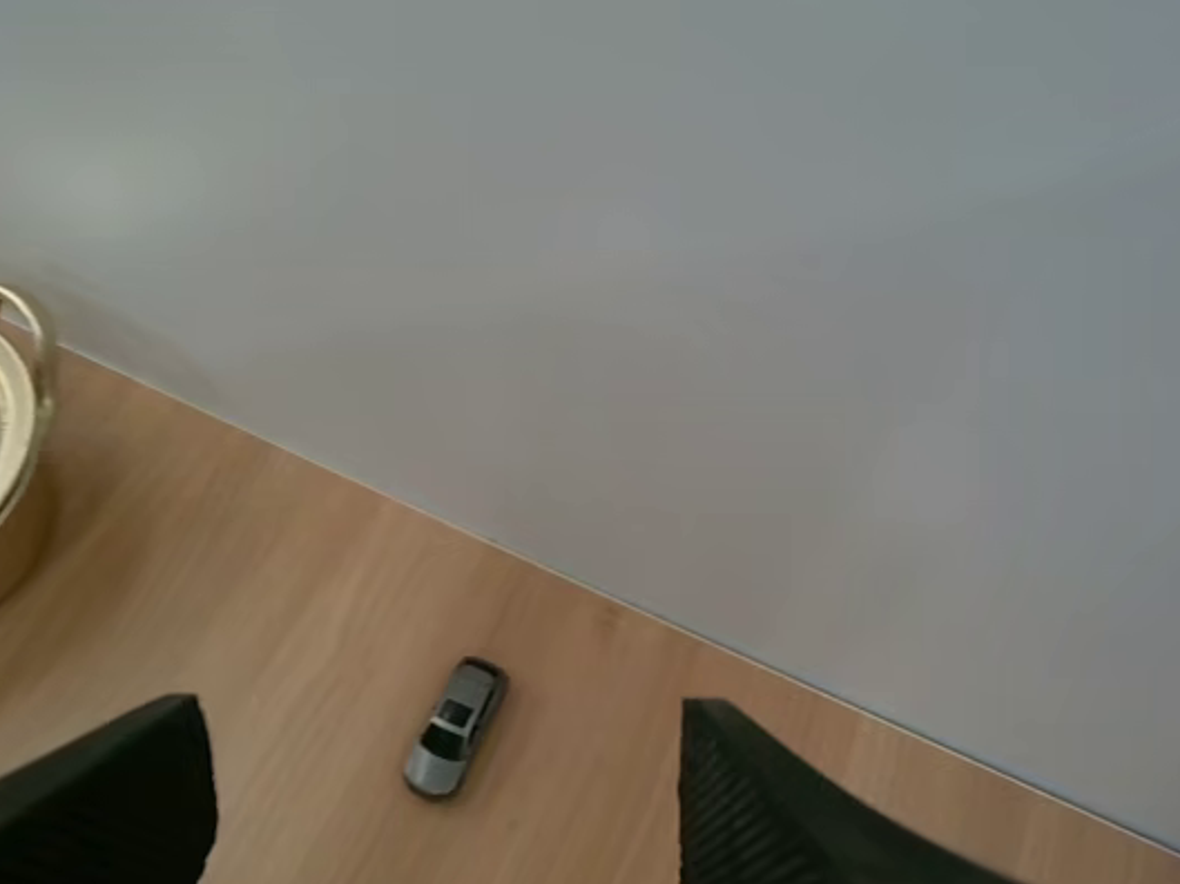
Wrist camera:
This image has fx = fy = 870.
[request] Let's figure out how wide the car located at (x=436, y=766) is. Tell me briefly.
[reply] The span of the car located at (x=436, y=766) from edge to edge is 2.5 centimetres.
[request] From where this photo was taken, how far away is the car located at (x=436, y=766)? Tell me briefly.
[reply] The car located at (x=436, y=766) lies at roughly 38.2 centimetres from the camera.
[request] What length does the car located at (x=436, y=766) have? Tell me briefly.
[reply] Physically, the car located at (x=436, y=766) is about 6.4 centimetres in length.
